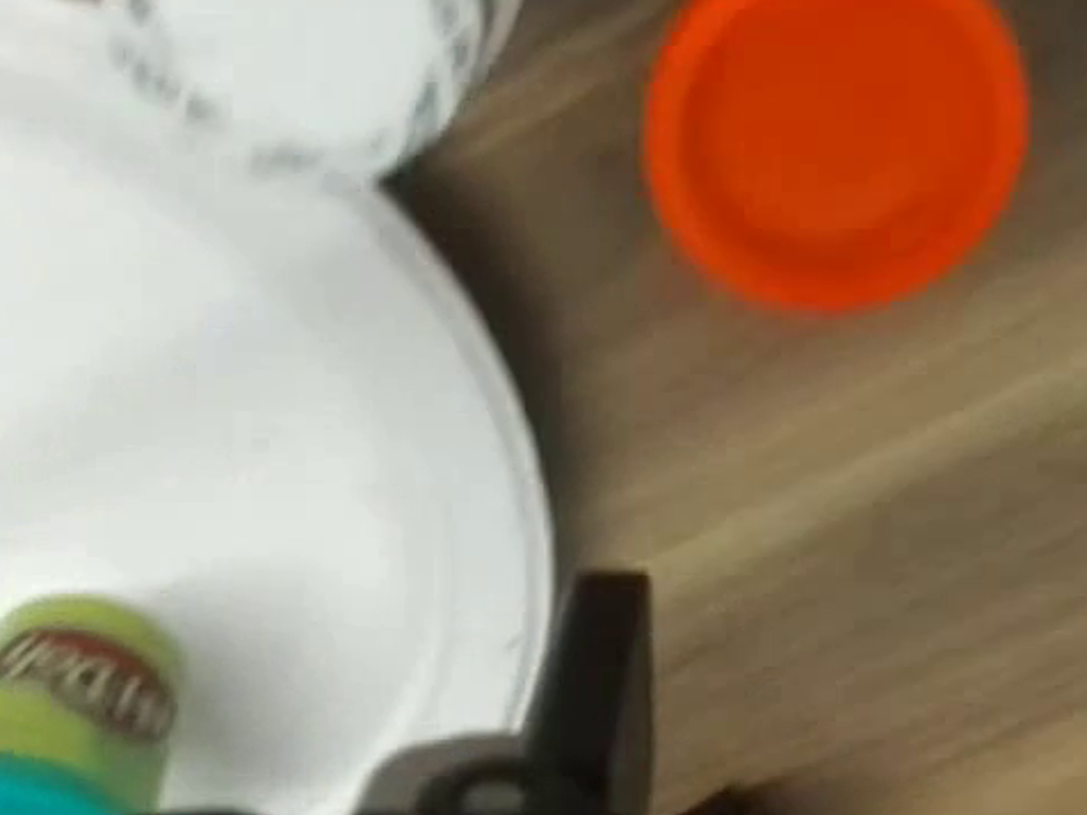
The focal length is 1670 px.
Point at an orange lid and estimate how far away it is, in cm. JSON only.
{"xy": [836, 87], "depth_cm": 22.1}
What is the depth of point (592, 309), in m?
0.293
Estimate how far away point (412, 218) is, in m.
0.281
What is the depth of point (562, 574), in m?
0.322
